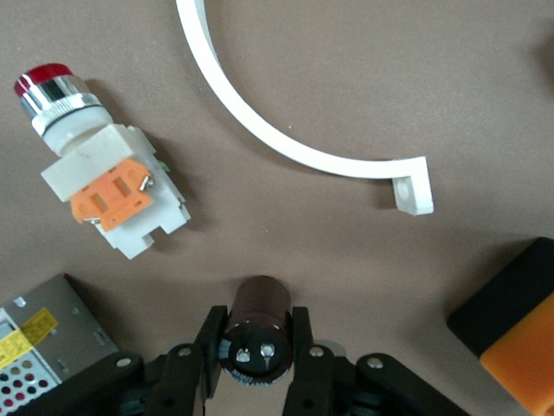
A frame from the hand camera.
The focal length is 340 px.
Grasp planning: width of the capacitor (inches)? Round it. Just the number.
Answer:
1
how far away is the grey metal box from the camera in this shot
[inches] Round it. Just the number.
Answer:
5
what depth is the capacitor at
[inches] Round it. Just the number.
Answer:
5
